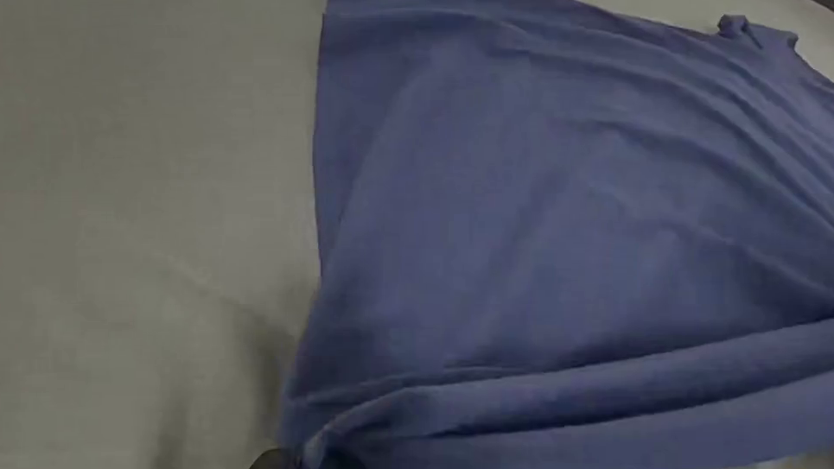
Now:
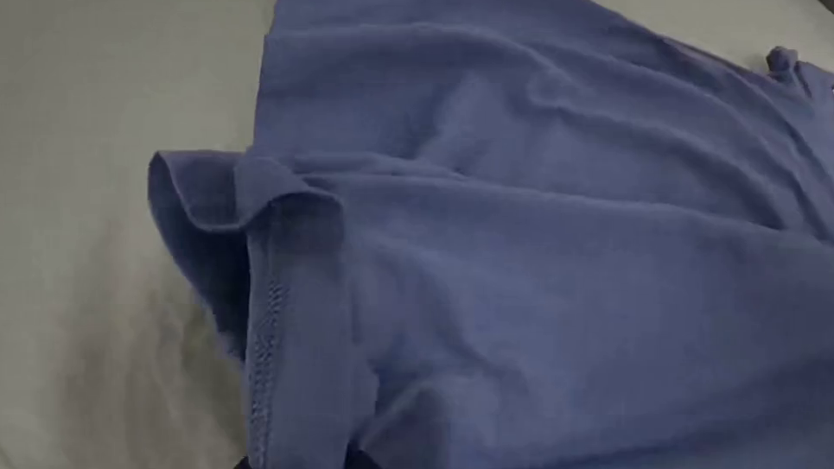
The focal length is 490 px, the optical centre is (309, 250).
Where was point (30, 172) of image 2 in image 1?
[179, 95]
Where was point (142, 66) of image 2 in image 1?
[247, 42]
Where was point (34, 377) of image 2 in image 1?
[192, 190]
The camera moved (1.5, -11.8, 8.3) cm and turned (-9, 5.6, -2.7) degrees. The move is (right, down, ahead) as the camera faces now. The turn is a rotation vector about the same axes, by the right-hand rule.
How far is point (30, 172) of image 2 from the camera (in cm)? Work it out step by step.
Same point in image 1: (179, 95)
Lens distortion: too large to triangulate
Estimated depth ≈ 19.3 cm
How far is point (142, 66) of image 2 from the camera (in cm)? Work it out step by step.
Same point in image 1: (247, 42)
Lens distortion: too large to triangulate
Estimated depth ≈ 22.8 cm
